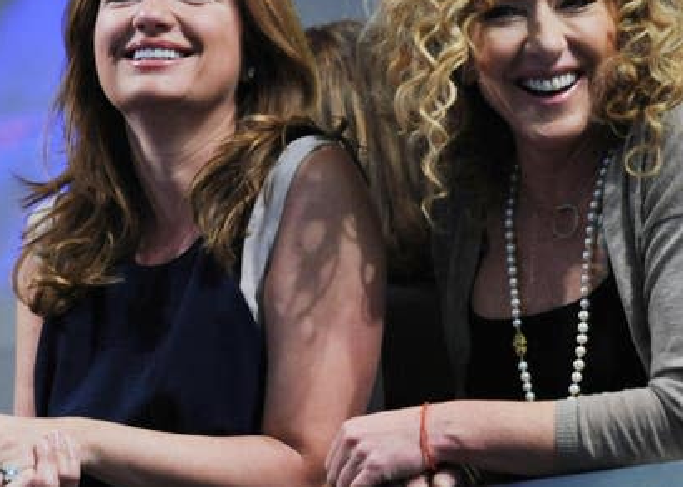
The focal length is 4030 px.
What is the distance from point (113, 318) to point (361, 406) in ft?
1.59

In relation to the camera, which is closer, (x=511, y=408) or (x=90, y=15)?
(x=511, y=408)

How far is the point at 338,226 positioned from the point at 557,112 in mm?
323

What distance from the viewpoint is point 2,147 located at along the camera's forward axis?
10667 millimetres

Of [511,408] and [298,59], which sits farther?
[298,59]

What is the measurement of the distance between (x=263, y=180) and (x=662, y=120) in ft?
2.01

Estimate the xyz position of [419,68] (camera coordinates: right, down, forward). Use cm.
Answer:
(10, -23, 523)

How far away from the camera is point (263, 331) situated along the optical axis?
16.8 feet

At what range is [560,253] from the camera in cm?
510

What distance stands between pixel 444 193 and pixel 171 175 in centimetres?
52

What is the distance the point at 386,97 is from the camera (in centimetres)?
602

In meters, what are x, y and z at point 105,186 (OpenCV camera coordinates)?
(-0.33, -0.08, 5.67)

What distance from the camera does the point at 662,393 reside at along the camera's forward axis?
4521 millimetres

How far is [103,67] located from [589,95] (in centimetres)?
81

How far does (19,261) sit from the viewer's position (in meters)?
5.77

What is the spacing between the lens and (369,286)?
202 inches

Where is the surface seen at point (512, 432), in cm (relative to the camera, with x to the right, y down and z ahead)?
(19, 21, 450)

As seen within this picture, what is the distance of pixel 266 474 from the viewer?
4849 mm

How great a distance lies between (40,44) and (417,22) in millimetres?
5510

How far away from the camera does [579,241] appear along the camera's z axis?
5079mm
